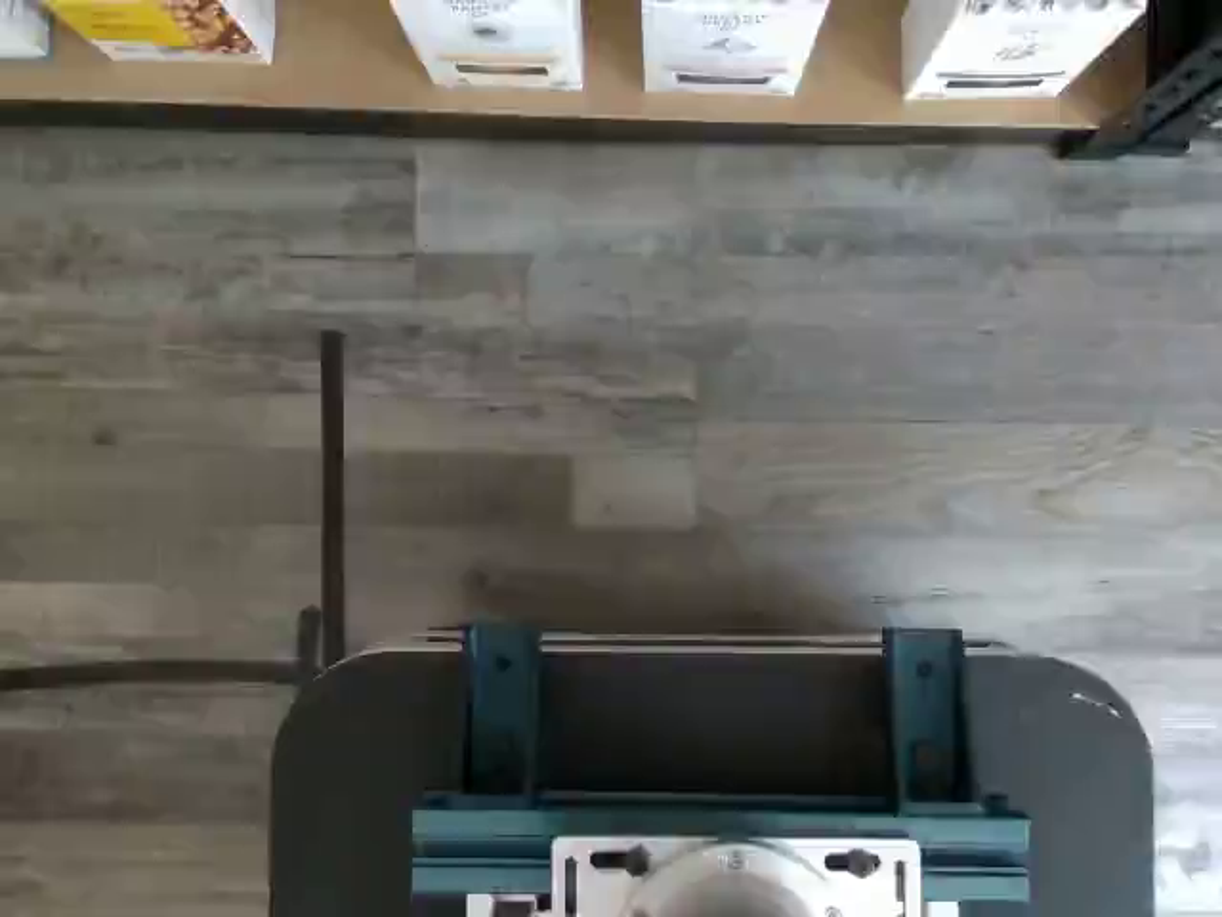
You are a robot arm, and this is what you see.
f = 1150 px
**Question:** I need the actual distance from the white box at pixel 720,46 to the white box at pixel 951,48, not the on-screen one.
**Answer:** Around 6.3 inches.

